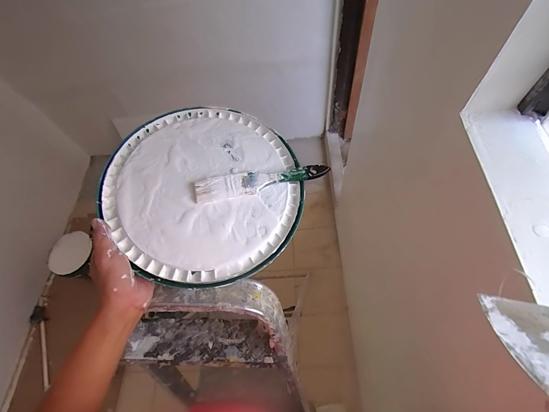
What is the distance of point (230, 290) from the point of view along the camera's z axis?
0.398 m

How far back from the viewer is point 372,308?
1812 mm

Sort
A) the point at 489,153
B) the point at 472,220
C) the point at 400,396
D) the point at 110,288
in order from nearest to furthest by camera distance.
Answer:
the point at 110,288 < the point at 489,153 < the point at 472,220 < the point at 400,396

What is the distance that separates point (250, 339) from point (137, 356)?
20.9 cm

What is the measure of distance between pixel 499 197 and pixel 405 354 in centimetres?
161.1

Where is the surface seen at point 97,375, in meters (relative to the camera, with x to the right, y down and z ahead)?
(-0.215, 0.206, 0.334)

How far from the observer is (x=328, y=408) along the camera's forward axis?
159.4 centimetres

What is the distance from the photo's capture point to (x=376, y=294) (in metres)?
1.808

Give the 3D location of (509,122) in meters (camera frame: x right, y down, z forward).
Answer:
(0.357, -0.127, 0.418)

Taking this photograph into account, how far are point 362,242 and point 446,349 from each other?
73.8 centimetres

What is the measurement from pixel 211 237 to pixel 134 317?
0.469 ft

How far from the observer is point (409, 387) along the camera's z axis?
5.073 feet

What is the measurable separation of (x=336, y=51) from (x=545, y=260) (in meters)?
1.825

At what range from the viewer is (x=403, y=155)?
57.07 inches

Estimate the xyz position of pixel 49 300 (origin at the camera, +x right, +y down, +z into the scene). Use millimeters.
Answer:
(-1778, 743, 2167)

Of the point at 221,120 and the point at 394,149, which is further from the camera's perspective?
the point at 394,149

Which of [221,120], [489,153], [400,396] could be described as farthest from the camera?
[400,396]

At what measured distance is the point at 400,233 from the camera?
5.488 ft

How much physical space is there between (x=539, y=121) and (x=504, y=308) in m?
0.312

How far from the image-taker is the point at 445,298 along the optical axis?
60.30 inches

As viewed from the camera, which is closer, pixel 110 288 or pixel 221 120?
pixel 110 288

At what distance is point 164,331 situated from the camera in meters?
0.531

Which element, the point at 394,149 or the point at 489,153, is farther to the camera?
the point at 394,149
